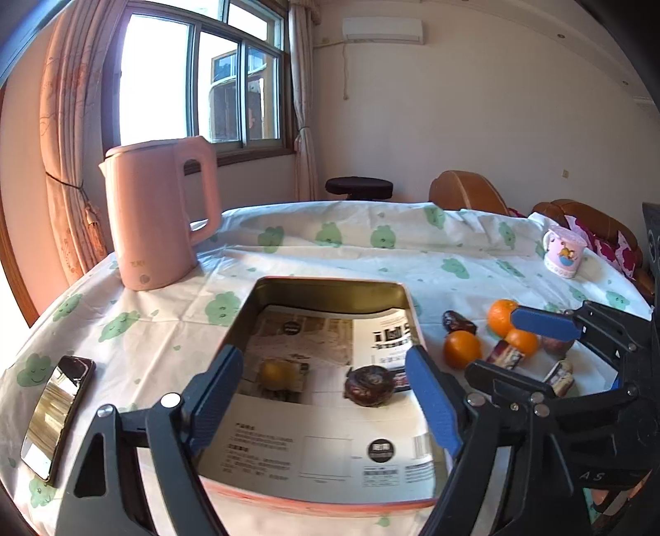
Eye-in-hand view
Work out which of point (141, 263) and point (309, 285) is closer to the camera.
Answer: point (309, 285)
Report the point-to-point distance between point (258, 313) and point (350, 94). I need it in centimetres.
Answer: 259.1 centimetres
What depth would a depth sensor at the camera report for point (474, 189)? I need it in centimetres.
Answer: 119.5 centimetres
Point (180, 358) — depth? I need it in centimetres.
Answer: 20.6 centimetres
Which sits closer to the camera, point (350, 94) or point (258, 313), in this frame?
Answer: point (258, 313)
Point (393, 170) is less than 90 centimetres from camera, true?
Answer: no
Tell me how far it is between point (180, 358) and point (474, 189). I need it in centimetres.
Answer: 153.6 centimetres
